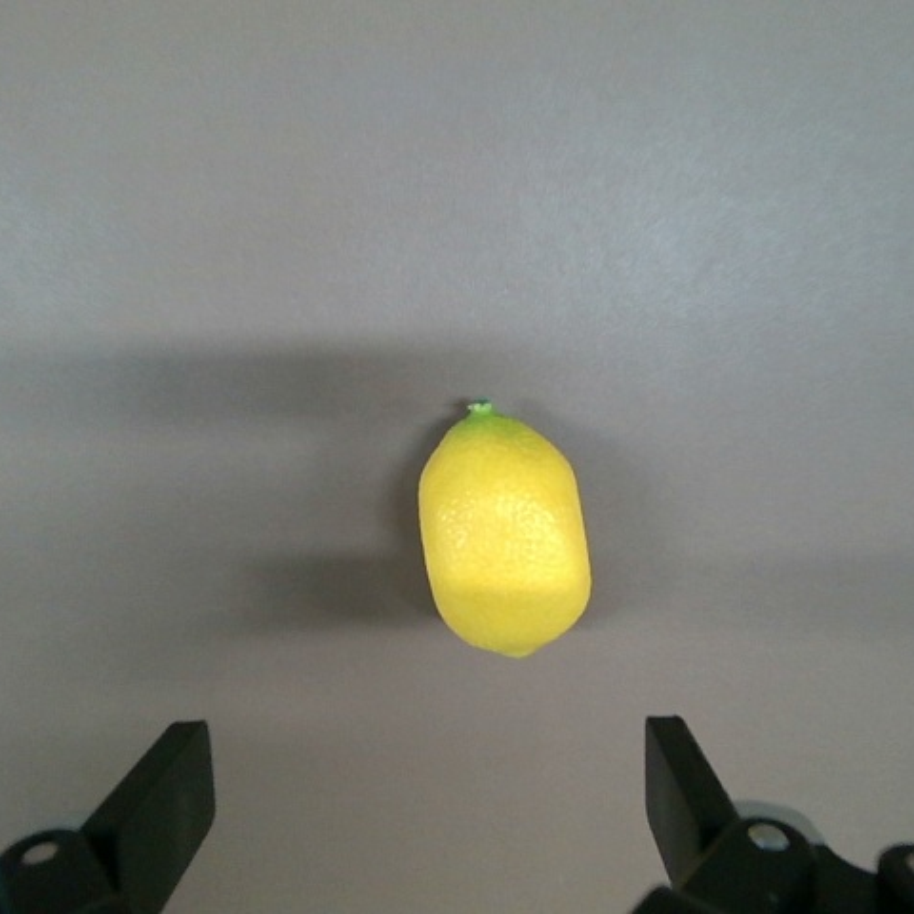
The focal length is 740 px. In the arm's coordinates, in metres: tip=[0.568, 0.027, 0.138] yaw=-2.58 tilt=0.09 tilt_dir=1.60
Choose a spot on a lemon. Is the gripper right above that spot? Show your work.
Lemon: at (501, 522)
Going straight down, the gripper lands at: (455, 592)
Gap right in the picture: about 0.015 m
Gap up in the picture: about 0.025 m
Picture right, in the arm's axes = (cos(yaw), sin(yaw)) = (cos(-2.58), sin(-2.58)) = (-0.846, -0.533)
Picture up, in the arm's axes = (-sin(yaw), cos(yaw)) = (0.533, -0.846)
Move = gap right * picture right + gap up * picture up = 0.015 * (-0.846, -0.533) + 0.025 * (0.533, -0.846) = (0.001, -0.029) m
New position = tip + move = (0.568, 0.027) + (0.001, -0.029) = (0.569, -0.002) m
Length of the move = sqrt(0.001^2 + (-0.029)^2) = 0.029 m
Lined up (within 0.02 m)? 0.029 >= 0.02, so no
